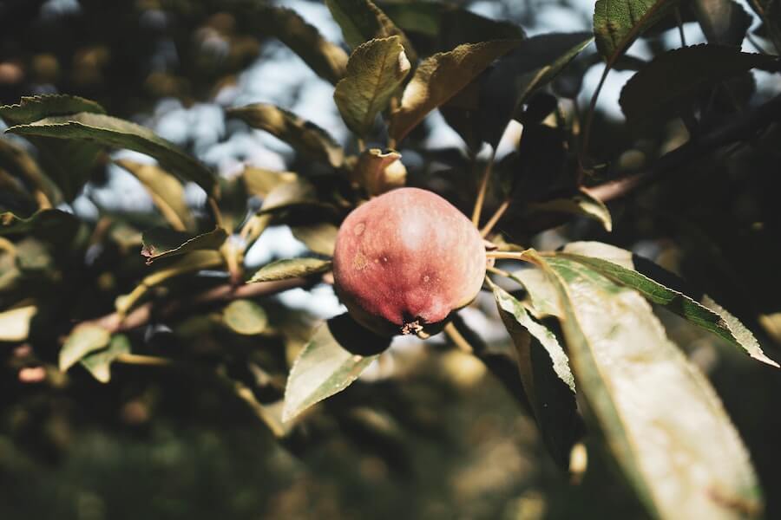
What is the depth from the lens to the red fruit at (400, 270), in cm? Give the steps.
Edges: (332, 261), (487, 261)
Real size across the view ≈ 5.2 cm
Size in pixels = 487 - 332 = 155 px
Focal length ≈ 900 px
Depth = focal length · real size / size in pixels = 900 · 5.2 / 155 = 30.2 cm
